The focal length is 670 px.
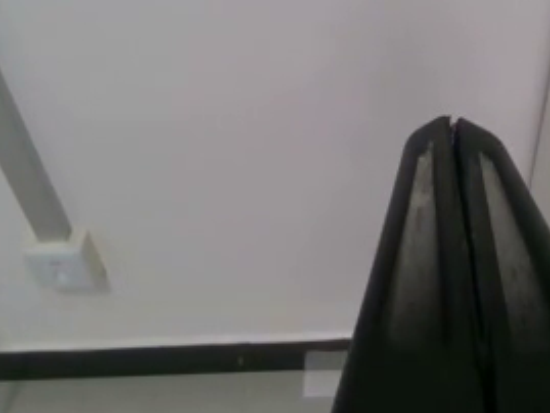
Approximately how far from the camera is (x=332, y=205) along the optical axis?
2.585 ft

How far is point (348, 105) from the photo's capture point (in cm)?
68.1

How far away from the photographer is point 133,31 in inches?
25.42

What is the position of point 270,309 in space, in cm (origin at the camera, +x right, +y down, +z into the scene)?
(-0.2, 13.9, 94.1)

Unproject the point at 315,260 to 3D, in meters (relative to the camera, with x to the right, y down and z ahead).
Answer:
(0.054, 0.068, 0.862)

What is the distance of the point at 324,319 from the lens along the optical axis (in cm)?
95.3

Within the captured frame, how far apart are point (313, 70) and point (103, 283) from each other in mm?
427

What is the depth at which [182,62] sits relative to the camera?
66.4 centimetres

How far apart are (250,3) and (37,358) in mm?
663

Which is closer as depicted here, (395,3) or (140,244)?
(395,3)

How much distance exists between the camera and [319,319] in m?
0.95

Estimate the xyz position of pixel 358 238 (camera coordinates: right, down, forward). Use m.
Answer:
(0.103, 0.038, 0.823)

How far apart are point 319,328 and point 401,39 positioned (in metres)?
0.48

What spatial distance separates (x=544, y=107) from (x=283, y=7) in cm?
28.4

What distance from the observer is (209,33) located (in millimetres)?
639

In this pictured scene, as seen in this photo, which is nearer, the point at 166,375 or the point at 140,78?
the point at 140,78

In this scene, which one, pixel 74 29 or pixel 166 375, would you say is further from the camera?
pixel 166 375

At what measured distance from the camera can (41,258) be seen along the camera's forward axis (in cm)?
84.9

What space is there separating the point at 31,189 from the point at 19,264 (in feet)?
0.52

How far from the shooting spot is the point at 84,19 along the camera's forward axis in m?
0.64

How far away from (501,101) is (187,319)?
0.53 m
